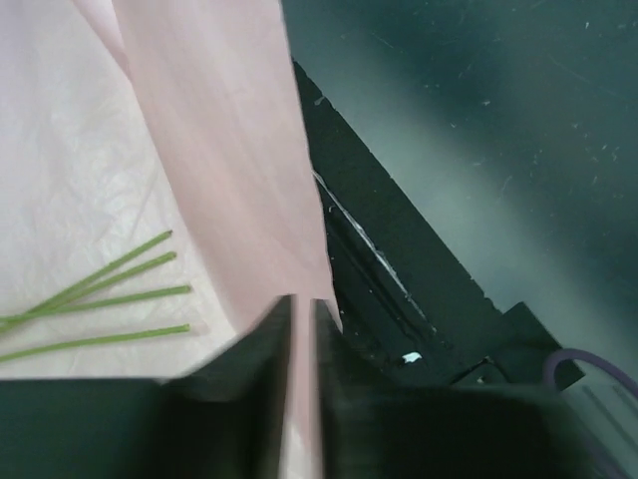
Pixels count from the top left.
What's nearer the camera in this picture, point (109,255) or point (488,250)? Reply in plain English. Point (488,250) sits closer.
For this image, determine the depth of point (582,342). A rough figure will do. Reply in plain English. About 285mm.
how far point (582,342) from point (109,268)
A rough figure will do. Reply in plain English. The distance is about 399mm.
